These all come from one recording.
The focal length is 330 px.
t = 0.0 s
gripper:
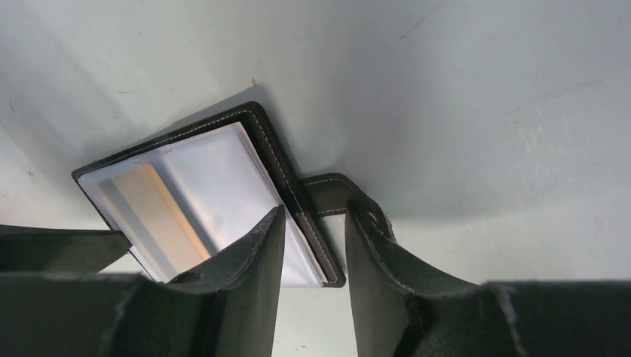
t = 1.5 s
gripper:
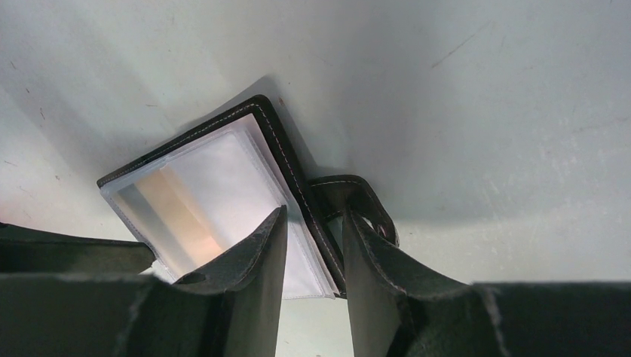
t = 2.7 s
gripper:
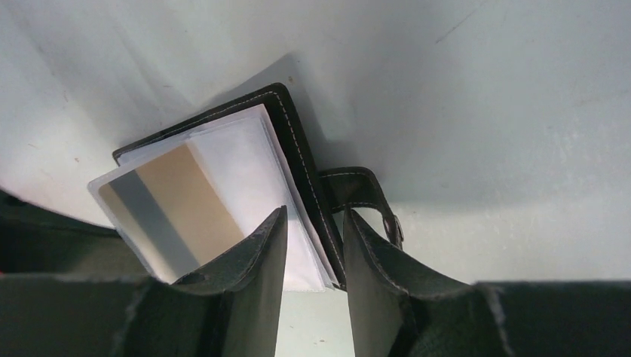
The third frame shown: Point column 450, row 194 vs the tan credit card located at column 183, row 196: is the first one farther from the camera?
no
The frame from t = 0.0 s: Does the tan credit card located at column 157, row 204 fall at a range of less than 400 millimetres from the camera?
yes
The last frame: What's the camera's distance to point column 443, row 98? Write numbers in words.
one hundred sixteen millimetres
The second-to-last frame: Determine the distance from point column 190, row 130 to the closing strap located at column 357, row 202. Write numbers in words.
eighty-seven millimetres
